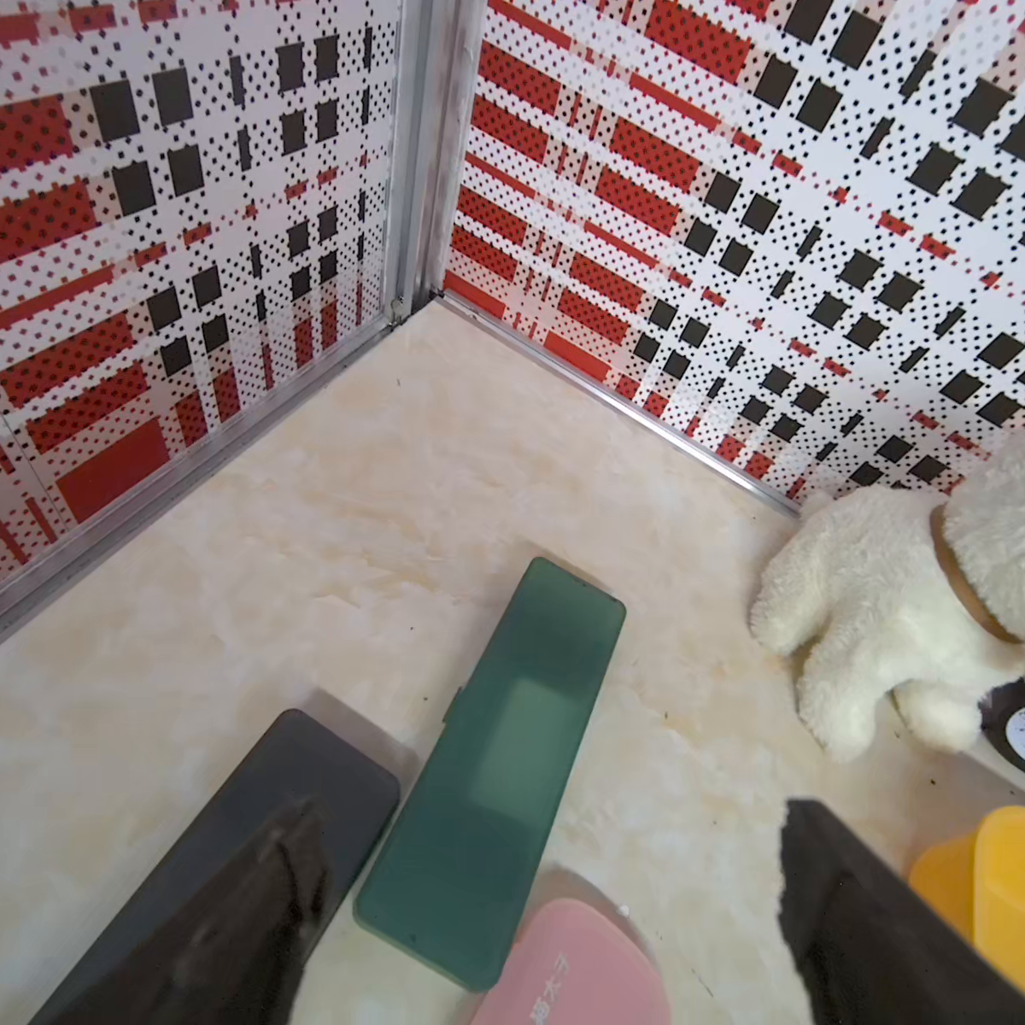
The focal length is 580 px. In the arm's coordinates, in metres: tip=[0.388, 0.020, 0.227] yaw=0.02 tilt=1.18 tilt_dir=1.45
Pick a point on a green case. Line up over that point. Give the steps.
Green case: at (451, 877)
Spot straight below the gripper: (407, 942)
Offset right in the image ≈ 0.016 m
Offset up in the image ≈ 0.024 m
Image right, in the arm's axes = (cos(yaw), sin(yaw)) = (cos(0.02), sin(0.02)) = (1.000, 0.020)
Image up, in the arm's axes = (-sin(yaw), cos(yaw)) = (-0.020, 1.000)
Move = offset right × image right + offset up × image up = 0.016 × (1.000, 0.020) + 0.024 × (-0.020, 1.000) = (0.016, 0.024) m
Goal = tip + move = (0.388, 0.020) + (0.016, 0.024) = (0.404, 0.044) m
Length of the move = √(0.016² + 0.024²) = 0.029 m
Lined up to begin with (within 0.02 m)? 0.029 ≥ 0.02, so no
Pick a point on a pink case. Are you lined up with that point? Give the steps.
Pink case: at (576, 976)
Spot straight below the gripper: (407, 942)
Offset right in the image ≈ 0.078 m
Offset up in the image ≈ -0.010 m
Image right, in the arm's axes = (cos(yaw), sin(yaw)) = (cos(0.02), sin(0.02)) = (1.000, 0.020)
Image up, in the arm's axes = (-sin(yaw), cos(yaw)) = (-0.020, 1.000)
Move = offset right × image right + offset up × image up = 0.078 × (1.000, 0.020) + (-0.010) × (-0.020, 1.000) = (0.078, -0.008) m
Goal = tip + move = (0.388, 0.020) + (0.078, -0.008) = (0.466, 0.012) m
Length of the move = √(0.078² + (-0.008)²) = 0.078 m
Lined up (within 0.02 m)? 0.078 ≥ 0.02, so no
